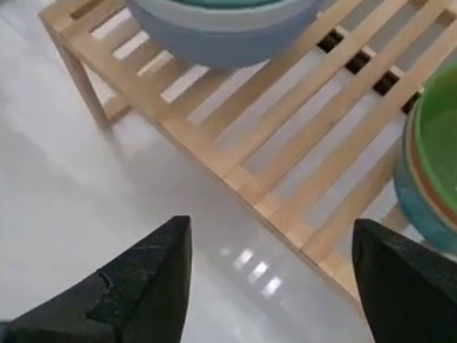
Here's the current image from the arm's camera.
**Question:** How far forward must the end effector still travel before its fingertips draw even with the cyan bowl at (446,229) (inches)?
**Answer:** 4.6 in

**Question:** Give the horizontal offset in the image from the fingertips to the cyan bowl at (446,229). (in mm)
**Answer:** right 107 mm

